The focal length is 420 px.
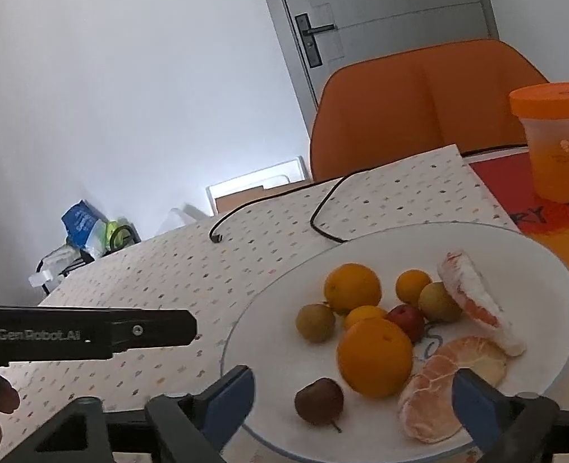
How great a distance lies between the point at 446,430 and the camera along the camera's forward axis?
159 mm

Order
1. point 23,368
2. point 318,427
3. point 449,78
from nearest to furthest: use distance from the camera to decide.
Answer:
point 318,427 < point 23,368 < point 449,78

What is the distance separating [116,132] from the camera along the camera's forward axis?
186.1cm

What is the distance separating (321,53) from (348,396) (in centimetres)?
158.9

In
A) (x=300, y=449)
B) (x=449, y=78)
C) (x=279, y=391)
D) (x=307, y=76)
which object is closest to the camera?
(x=300, y=449)

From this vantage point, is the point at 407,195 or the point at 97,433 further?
the point at 407,195

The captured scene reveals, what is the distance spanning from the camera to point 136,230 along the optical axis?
2.044 meters

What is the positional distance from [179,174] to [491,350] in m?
1.841

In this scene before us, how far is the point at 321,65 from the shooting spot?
159.9 cm

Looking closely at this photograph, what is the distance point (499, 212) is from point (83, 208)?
200.8cm

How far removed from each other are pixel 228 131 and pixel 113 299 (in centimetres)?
140.0

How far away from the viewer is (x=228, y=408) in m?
0.111

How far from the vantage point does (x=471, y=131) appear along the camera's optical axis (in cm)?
68.7

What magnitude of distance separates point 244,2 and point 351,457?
1759 mm

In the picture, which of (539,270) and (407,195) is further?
(407,195)

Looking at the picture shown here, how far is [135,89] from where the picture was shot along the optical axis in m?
1.766

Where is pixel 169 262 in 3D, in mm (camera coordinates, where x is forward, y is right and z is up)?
(532, -151, -38)

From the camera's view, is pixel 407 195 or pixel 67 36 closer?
pixel 407 195

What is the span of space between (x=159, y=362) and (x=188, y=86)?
63.99 inches

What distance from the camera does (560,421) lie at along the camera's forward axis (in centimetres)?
6.8

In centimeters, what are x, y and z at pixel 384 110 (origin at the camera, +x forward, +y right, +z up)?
(71.9, 17.3, 21.9)

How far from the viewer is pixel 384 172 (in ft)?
1.782

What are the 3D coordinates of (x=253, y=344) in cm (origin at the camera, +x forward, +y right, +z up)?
(24.7, -2.0, -6.8)
